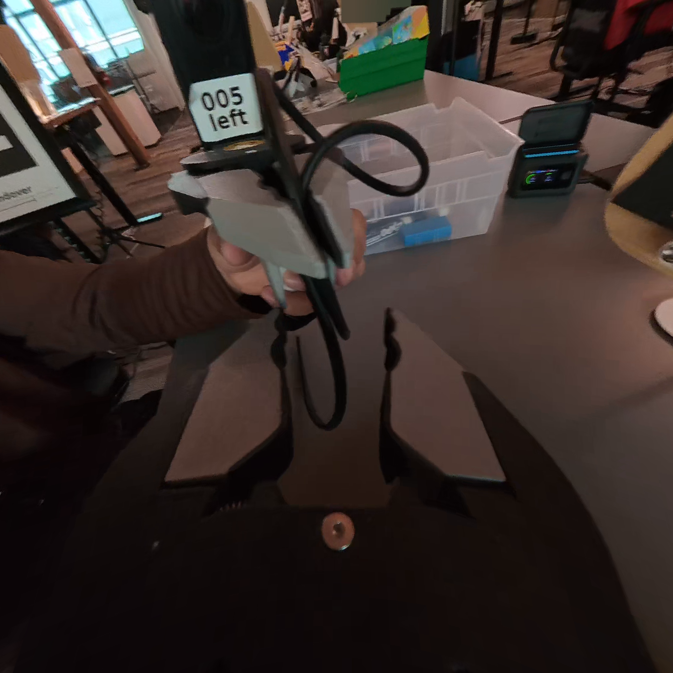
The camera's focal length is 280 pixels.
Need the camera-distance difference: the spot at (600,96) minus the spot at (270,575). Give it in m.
2.21
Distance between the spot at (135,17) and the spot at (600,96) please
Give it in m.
6.60
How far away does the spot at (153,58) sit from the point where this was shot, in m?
4.87
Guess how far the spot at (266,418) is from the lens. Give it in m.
0.08
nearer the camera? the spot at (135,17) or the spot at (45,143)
spot at (45,143)
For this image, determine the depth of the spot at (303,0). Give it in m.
3.90
